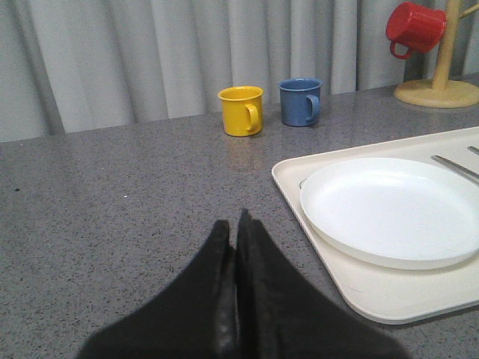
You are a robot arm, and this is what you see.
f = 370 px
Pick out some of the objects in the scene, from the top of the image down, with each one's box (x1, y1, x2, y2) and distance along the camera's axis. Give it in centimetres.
1. wooden mug stand: [394, 0, 479, 108]; 71.1 cm
2. red mug: [386, 1, 446, 59]; 62.5 cm
3. blue mug: [279, 78, 323, 126]; 62.1 cm
4. yellow mug: [218, 86, 263, 137]; 59.9 cm
5. beige tray: [272, 127, 479, 324]; 30.1 cm
6. gray metal utensil: [431, 155, 479, 184]; 45.5 cm
7. white plate: [300, 158, 479, 269]; 39.2 cm

